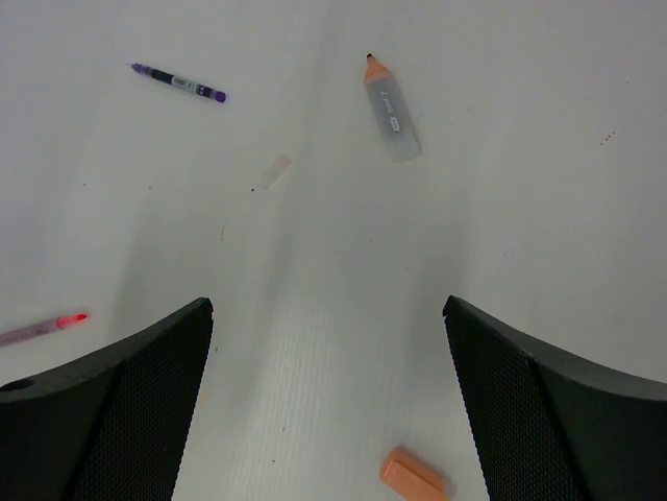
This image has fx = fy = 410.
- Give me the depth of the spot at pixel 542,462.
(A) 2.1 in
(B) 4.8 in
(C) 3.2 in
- (C) 3.2 in
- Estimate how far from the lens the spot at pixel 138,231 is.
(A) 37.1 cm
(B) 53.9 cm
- (A) 37.1 cm
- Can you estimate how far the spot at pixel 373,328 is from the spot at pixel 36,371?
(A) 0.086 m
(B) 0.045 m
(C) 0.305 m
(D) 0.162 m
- (C) 0.305 m
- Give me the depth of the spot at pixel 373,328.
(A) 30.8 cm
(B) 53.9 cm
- (A) 30.8 cm
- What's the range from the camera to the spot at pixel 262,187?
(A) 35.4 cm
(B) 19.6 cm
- (A) 35.4 cm
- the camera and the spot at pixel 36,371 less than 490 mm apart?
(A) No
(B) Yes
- (B) Yes
